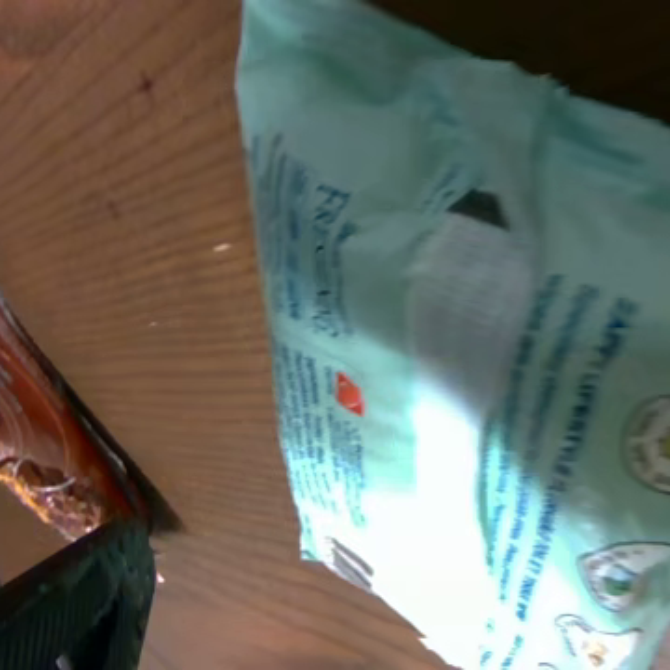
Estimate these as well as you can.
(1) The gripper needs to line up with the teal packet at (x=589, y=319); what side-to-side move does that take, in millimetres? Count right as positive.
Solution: 16
